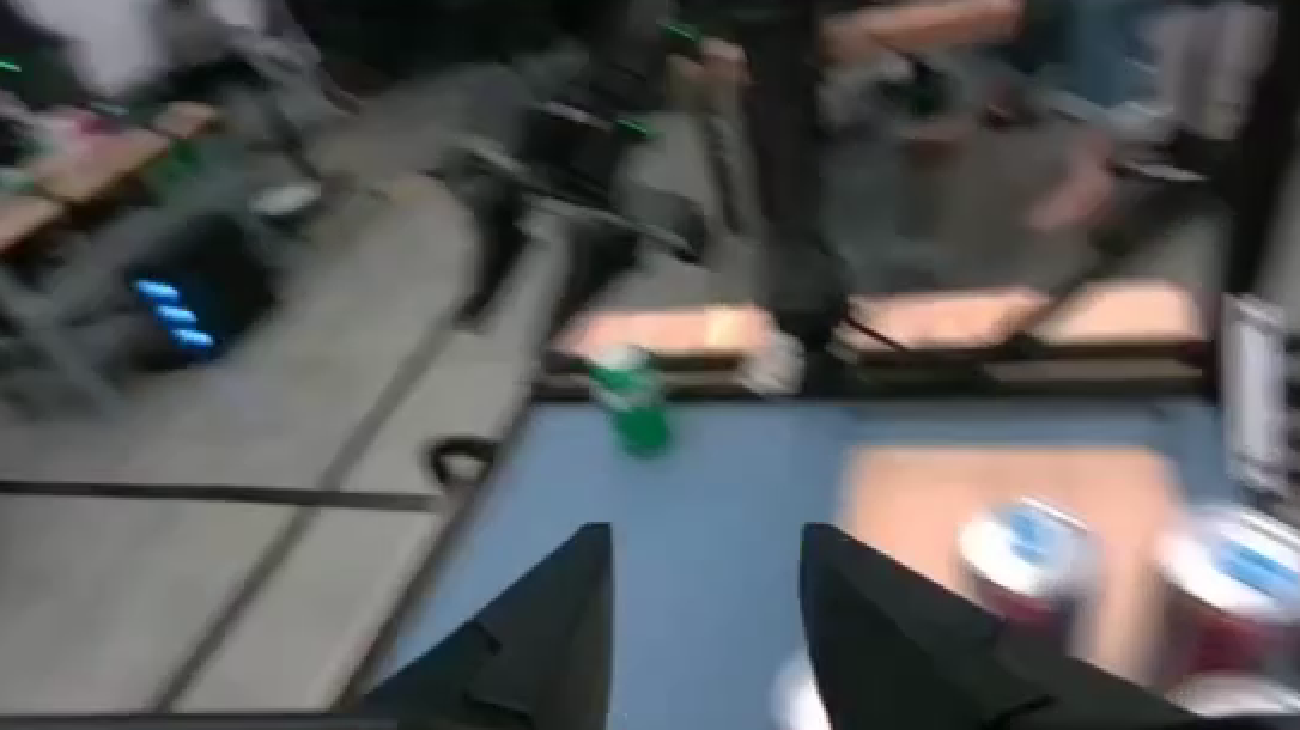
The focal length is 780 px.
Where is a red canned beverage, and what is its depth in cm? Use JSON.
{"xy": [1246, 570], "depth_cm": 28.8}
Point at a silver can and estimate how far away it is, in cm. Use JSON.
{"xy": [1219, 695], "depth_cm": 28.3}
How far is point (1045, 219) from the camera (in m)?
2.209
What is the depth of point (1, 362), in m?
2.905
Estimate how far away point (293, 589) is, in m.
1.883
